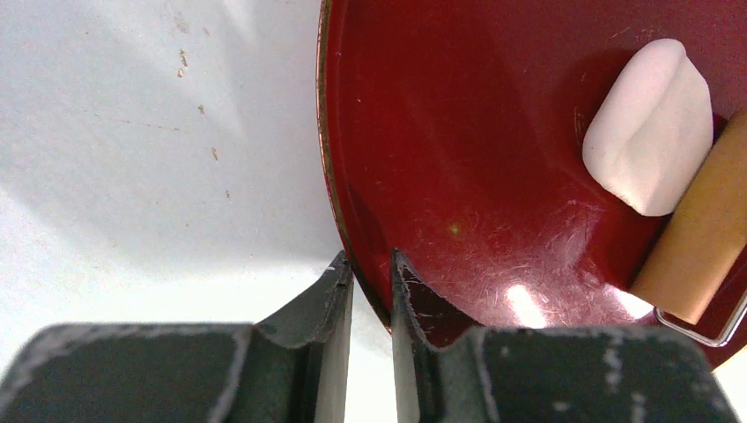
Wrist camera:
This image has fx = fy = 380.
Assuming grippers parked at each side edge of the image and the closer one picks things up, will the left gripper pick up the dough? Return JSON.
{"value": "no"}
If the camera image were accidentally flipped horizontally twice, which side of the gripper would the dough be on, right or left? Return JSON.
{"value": "right"}
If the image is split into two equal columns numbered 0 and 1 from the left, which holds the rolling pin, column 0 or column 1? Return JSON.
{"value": "column 1"}
